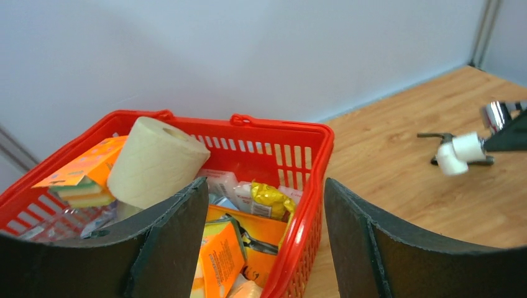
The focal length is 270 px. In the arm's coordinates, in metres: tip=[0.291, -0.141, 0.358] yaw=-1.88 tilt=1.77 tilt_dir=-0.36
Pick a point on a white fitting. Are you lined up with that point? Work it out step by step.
White fitting: at (454, 167)
Going straight down, the gripper lands at: (297, 276)
Gap right in the picture ≈ 0.222 m
Gap up in the picture ≈ 0.169 m
Picture right, in the arm's axes = (cos(yaw), sin(yaw)) = (cos(-1.88), sin(-1.88)) = (-0.304, -0.953)
Picture up, in the arm's axes = (-sin(yaw), cos(yaw)) = (0.953, -0.304)
Move = gap right × picture right + gap up × picture up = 0.222 × (-0.304, -0.953) + 0.169 × (0.953, -0.304) = (0.094, -0.263) m
New position = tip + move = (0.291, -0.141) + (0.094, -0.263) = (0.385, -0.404) m
Distance to move = √(0.094² + (-0.263)²) = 0.279 m
Lined up (within 0.02 m)? 0.279 ≥ 0.02, so no
